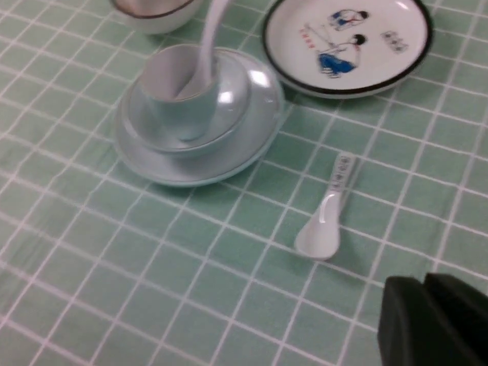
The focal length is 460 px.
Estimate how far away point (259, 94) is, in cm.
50.0
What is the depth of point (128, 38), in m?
0.585
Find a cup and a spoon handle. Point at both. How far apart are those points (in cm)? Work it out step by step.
Cup: pixel (186, 114), depth: about 43.2 cm
Spoon handle: pixel (345, 161), depth: about 45.9 cm
Offset across the image: about 15.9 cm
Depth offset = 45.9 - 43.2 = 2.7 cm
Distance = sqrt(offset across the image^2 + depth offset^2) = sqrt(15.9^2 + 2.7^2) = 16.1 cm
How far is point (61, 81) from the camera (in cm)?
56.0
